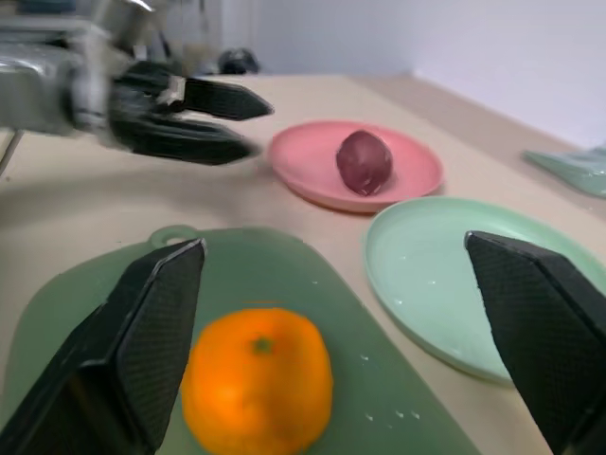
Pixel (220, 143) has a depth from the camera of 25.1 cm.
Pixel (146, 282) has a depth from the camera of 6.9 cm.
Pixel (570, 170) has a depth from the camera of 46.1 cm.
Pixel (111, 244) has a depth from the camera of 30.3 cm.
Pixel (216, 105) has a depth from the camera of 33.3 cm.
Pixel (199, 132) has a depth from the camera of 25.3 cm.
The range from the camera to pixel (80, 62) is 24.3 cm.
